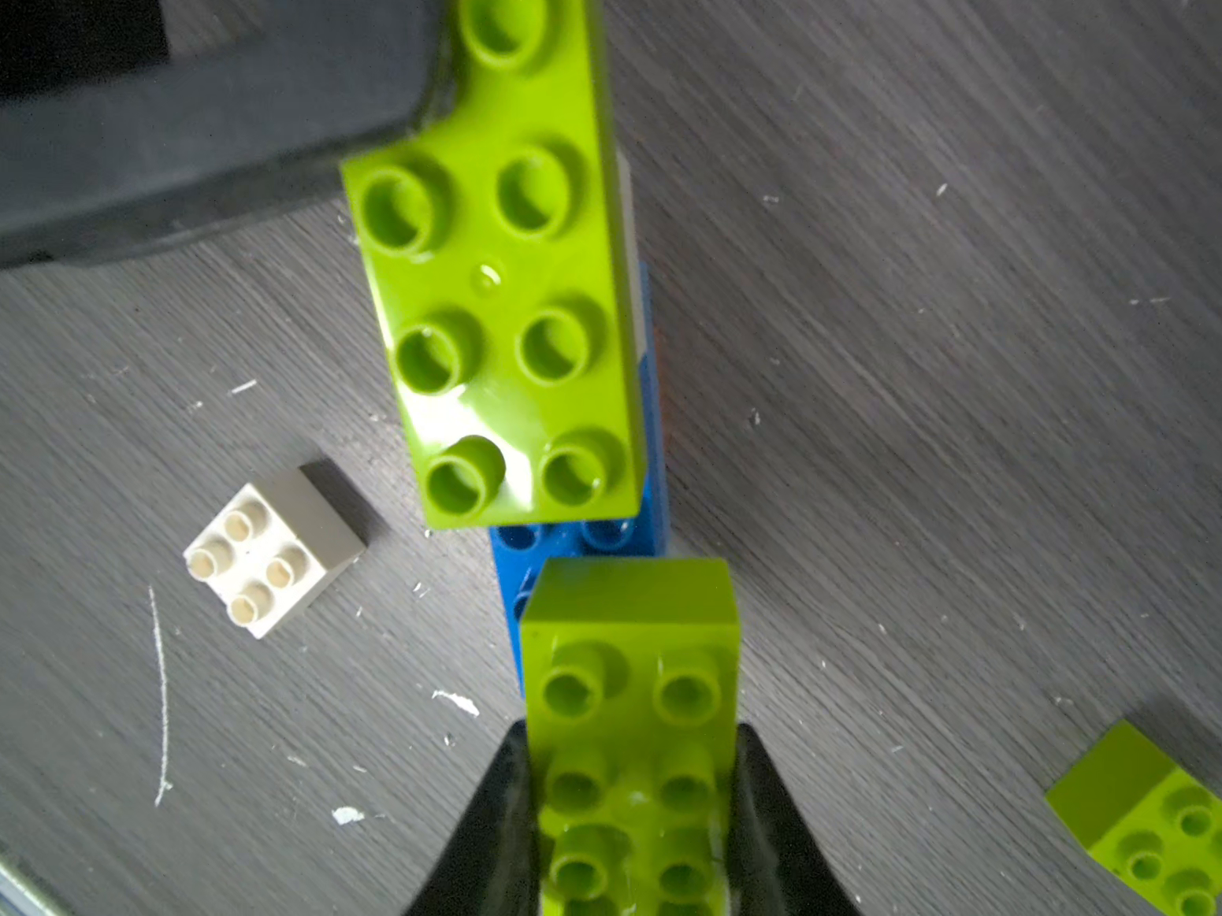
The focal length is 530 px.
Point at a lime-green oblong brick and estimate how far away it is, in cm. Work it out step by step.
Position in the image: (635, 650)
Edge pixels: (528, 736), (737, 736)
Apparent size = 737 - 528 = 209 px
Physical size ≈ 2.9 cm
Distance from the camera = focal length * physical size / apparent size = 530 * 2.9 / 209 = 7.4 cm
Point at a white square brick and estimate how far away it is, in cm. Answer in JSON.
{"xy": [274, 556], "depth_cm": 14.3}
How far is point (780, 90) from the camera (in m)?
0.133
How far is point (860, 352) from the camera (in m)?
0.141
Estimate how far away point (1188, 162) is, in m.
0.127
